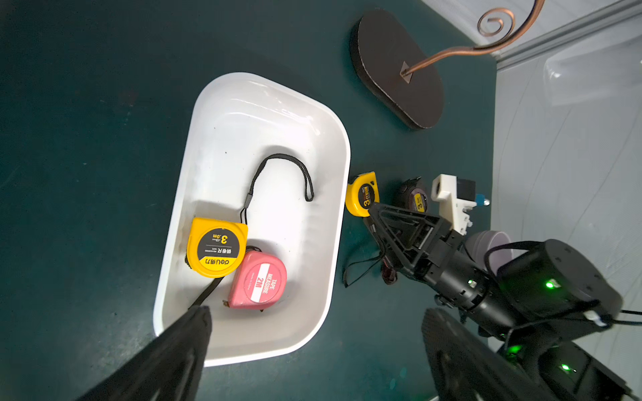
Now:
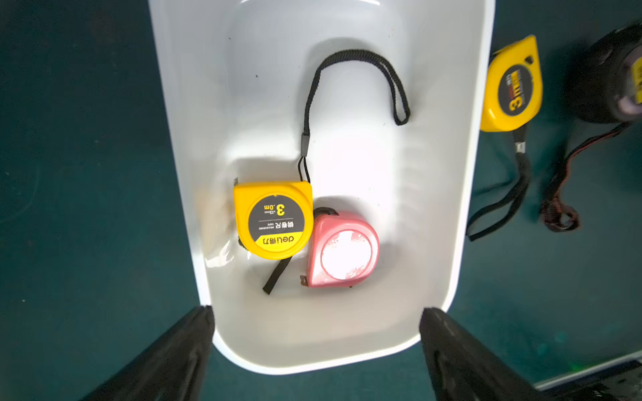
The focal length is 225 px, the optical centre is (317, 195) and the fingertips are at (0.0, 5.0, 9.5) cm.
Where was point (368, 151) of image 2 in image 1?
[288, 213]
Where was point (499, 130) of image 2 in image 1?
[359, 215]
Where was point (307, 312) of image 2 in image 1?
[224, 330]
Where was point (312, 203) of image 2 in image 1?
[246, 239]
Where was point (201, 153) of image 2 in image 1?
[182, 190]
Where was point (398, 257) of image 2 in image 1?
[298, 292]
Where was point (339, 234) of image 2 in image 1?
[260, 264]
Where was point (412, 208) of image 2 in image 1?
[311, 255]
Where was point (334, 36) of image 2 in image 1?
[277, 144]
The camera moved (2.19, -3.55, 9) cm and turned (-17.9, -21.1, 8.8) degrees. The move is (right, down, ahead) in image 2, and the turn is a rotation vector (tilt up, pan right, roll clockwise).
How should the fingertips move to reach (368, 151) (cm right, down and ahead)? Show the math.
In image 1: (288, 213)
Lens distortion: small, but non-square pixels can throw off triangulation
Estimated depth ≈ 18.4 cm
Right of the camera ≈ 4.2 cm
Down from the camera ≈ -3.4 cm
From the fingertips = (right, down, depth) - fingertips = (4.2, -3.4, 18.4) - (0.0, 5.0, 9.5) = (4.2, -8.4, 8.9) cm
Is that point where the fingertips would close? no
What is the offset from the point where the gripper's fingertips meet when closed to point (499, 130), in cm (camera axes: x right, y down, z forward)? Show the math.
In image 1: (359, 215)
Lens distortion: small
With the camera's turn undone = (359, 215) rotated by (17.9, 21.1, -8.8) degrees = (456, 125)
Parallax in x = 456 - 499 = -43 px
Pixels from centre = 456 - 317 = 139 px
Depth = (focal length × move right - pixels from centre × move ahead) / parallax = (225 × 2.19 - 139 × 9) / (-43) = (492.75 - 1251) / (-43) = -758.25 / (-43) = 17.6 cm
Right of the camera ≈ 14.3 cm
Down from the camera ≈ -4.8 cm
From the fingertips = (right, down, depth) - fingertips = (14.3, -4.8, 17.6) - (0.0, 5.0, 9.5) = (14.3, -9.8, 8.1) cm
Is that point where the fingertips would close? no
